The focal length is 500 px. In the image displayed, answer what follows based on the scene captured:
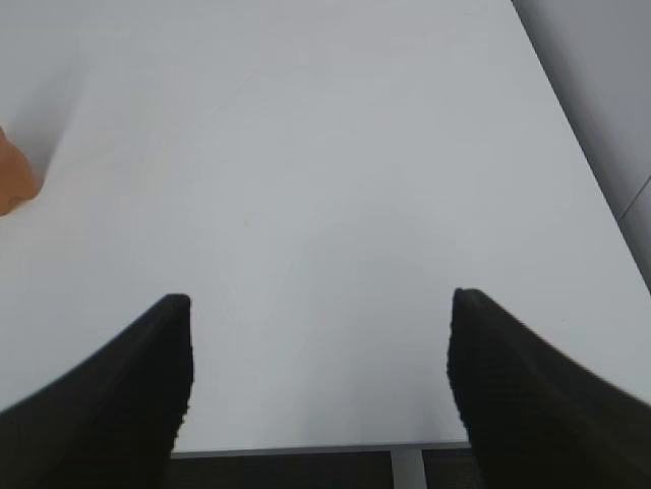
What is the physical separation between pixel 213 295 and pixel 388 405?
157 mm

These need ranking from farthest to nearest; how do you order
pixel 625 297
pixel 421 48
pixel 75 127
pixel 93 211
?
1. pixel 421 48
2. pixel 75 127
3. pixel 93 211
4. pixel 625 297

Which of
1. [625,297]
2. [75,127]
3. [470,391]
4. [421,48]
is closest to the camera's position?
[470,391]

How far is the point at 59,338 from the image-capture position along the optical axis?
1.231ft

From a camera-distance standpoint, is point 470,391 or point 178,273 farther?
point 178,273

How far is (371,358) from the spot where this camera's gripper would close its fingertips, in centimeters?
25.8

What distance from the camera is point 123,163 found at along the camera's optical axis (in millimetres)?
479

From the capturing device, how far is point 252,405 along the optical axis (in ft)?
1.14

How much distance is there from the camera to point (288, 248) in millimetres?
422

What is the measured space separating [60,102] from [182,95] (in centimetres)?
12.6

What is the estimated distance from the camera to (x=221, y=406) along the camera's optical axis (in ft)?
1.14

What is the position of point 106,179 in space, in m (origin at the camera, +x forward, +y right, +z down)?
(0.467, -0.206, -0.043)

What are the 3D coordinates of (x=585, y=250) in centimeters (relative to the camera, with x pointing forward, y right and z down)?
(42.1, 21.5, 2.0)

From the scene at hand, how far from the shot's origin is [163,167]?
1.562 feet

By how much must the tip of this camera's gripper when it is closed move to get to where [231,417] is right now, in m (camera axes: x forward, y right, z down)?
(0.222, -0.065, 0.105)

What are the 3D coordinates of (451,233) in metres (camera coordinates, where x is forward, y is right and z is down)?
(0.431, 0.106, 0.007)

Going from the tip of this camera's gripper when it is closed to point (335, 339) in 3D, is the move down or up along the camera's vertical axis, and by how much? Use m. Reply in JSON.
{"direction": "down", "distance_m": 0.060}

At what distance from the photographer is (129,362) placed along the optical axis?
0.09m

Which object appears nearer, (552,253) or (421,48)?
(552,253)

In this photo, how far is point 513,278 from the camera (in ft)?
1.33

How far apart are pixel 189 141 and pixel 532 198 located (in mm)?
330

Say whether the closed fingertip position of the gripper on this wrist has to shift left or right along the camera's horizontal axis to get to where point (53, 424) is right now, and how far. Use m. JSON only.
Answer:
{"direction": "left", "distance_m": 0.037}

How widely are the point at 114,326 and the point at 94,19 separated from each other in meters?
0.42

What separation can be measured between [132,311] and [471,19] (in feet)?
1.68

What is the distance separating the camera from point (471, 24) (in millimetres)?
612

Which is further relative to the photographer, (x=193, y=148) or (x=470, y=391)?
(x=193, y=148)

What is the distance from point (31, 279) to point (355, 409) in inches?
10.91
